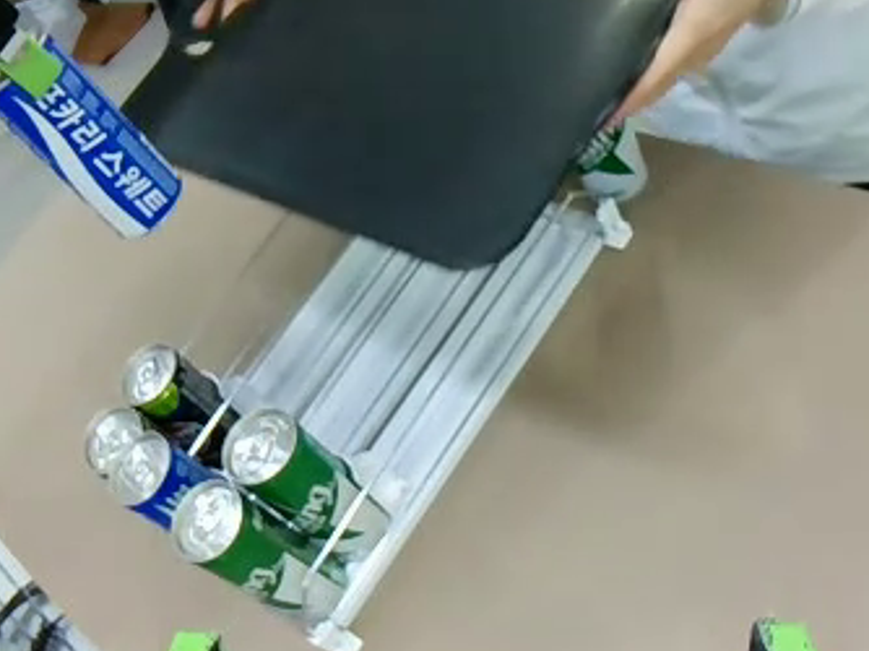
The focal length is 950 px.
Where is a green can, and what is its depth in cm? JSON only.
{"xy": [269, 454], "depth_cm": 54.3}
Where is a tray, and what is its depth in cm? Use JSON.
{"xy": [420, 71], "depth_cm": 57.6}
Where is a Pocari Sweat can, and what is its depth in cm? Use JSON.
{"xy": [45, 97], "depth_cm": 43.5}
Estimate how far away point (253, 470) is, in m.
0.540
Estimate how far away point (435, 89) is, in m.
0.561
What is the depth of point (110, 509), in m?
0.762
